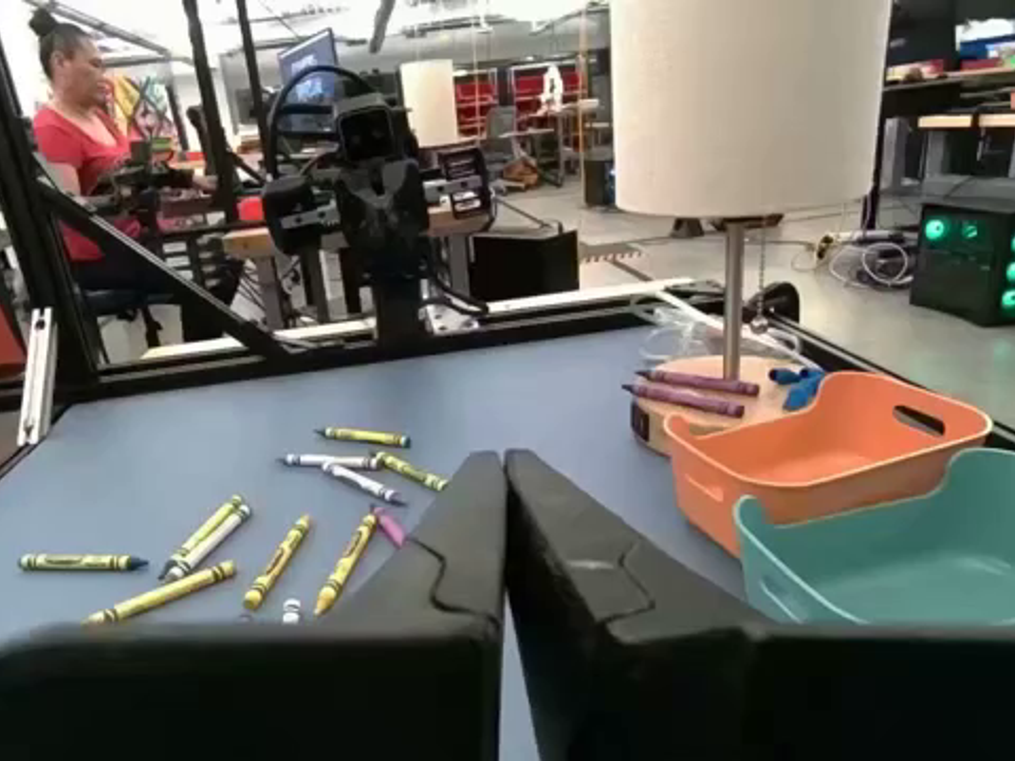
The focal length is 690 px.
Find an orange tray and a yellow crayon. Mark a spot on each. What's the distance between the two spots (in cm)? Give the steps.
Orange tray: at (889, 463), depth ≈ 32.4 cm
Yellow crayon: at (263, 582), depth ≈ 38.7 cm
Difference across the image ≈ 32.1 cm
Depth difference = 38.7 - 32.4 = 6.3 cm
Total distance = sqrt(difference across the image^2 + depth difference^2) = sqrt(32.1^2 + 6.3^2) = 32.7 cm
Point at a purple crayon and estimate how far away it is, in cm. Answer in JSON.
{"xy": [654, 392], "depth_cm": 49.5}
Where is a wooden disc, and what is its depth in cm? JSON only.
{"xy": [758, 411], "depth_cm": 45.4}
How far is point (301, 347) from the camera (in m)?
0.778
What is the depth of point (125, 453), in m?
0.603
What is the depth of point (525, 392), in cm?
62.4
